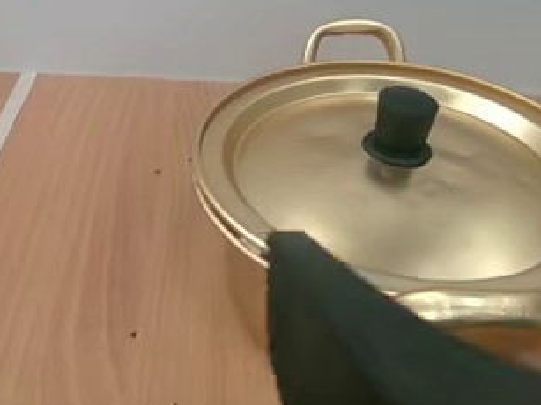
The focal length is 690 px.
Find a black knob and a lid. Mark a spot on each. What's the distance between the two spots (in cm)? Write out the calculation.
Black knob: at (404, 113), depth ≈ 26.6 cm
Lid: at (439, 182), depth ≈ 27.1 cm
Offset in the image plane ≈ 3.1 cm
Depth offset = 27.1 − 26.6 = 0.5 cm
Total distance = √(offset in the image plane² + depth offset²) = √(3.1² + 0.5²) = 3.1 cm
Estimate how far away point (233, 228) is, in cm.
25.0
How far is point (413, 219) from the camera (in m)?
0.252
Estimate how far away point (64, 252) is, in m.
0.339
